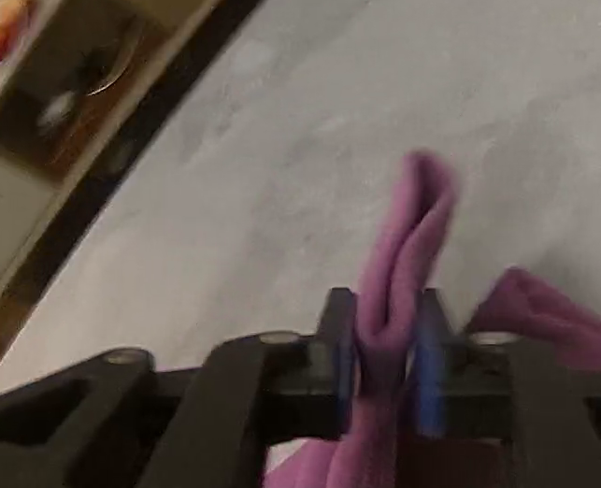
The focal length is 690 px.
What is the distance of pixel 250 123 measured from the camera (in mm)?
448

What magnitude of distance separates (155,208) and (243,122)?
9.9 centimetres

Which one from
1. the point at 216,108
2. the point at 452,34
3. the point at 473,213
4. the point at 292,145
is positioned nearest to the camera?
the point at 473,213

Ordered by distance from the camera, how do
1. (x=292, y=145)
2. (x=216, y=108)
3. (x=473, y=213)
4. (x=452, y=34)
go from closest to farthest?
(x=473, y=213) < (x=452, y=34) < (x=292, y=145) < (x=216, y=108)

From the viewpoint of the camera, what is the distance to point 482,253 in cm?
26.6

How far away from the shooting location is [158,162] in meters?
0.534

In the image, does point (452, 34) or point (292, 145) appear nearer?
point (452, 34)

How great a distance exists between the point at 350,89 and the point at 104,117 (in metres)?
1.350

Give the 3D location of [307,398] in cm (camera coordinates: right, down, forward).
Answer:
(0.1, 2.0, 9.0)

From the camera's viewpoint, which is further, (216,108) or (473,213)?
(216,108)

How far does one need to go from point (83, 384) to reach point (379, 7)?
13.76 inches

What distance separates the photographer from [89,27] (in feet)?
5.484

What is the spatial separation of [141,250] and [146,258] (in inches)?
0.58

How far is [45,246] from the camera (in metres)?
2.014

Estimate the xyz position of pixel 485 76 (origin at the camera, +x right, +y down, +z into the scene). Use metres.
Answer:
(0.084, -0.075, 0.302)

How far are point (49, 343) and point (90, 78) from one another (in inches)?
50.19

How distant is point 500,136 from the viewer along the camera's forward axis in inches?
11.07

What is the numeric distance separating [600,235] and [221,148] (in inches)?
11.45

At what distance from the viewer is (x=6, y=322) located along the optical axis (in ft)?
6.931

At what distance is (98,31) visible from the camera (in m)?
1.684

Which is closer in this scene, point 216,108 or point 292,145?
point 292,145

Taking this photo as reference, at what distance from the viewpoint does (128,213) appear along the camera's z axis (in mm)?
540

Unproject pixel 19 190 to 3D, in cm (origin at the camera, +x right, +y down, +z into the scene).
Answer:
(-71.3, -11.8, 166.2)
